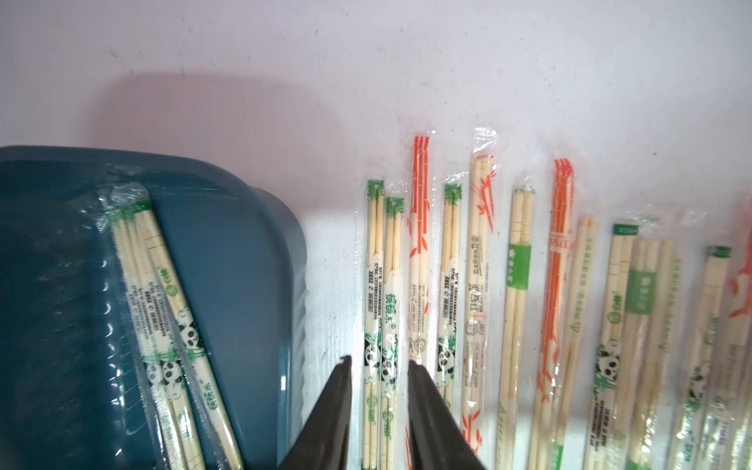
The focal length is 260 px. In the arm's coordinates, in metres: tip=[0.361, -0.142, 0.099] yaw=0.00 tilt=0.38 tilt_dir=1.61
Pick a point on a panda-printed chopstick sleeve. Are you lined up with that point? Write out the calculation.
Panda-printed chopstick sleeve: pixel (392, 309)
Going straight down, the gripper lands at: (378, 300)
Offset right in the picture ≈ 0.009 m
Offset up in the picture ≈ -0.006 m
Picture right, in the arm's axes = (cos(yaw), sin(yaw)) = (cos(0.00), sin(0.00)) = (1.000, 0.000)
Picture up, in the arm's axes = (-sin(yaw), cos(yaw)) = (0.000, 1.000)
Move = offset right * picture right + offset up * picture up = 0.009 * (1.000, 0.000) + (-0.006) * (0.000, 1.000) = (0.009, -0.006) m
New position = tip + move = (0.361, -0.142) + (0.009, -0.006) = (0.370, -0.148) m
Distance to move = sqrt(0.009^2 + (-0.006)^2) = 0.011 m
Lined up (within 0.02 m)? 0.011 < 0.02, so yes
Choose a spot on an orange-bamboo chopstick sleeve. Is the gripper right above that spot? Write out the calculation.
Orange-bamboo chopstick sleeve: pixel (476, 300)
Going straight down, the gripper lands at: (378, 300)
Offset right in the picture ≈ 0.064 m
Offset up in the picture ≈ 0.001 m
Picture right, in the arm's axes = (cos(yaw), sin(yaw)) = (cos(0.00), sin(0.00)) = (1.000, 0.000)
Picture up, in the arm's axes = (-sin(yaw), cos(yaw)) = (0.000, 1.000)
Move = offset right * picture right + offset up * picture up = 0.064 * (1.000, 0.000) + 0.001 * (0.000, 1.000) = (0.064, 0.001) m
New position = tip + move = (0.361, -0.142) + (0.064, 0.001) = (0.425, -0.141) m
Distance to move = sqrt(0.064^2 + 0.001^2) = 0.064 m
Lined up (within 0.02 m)? 0.064 >= 0.02, so no
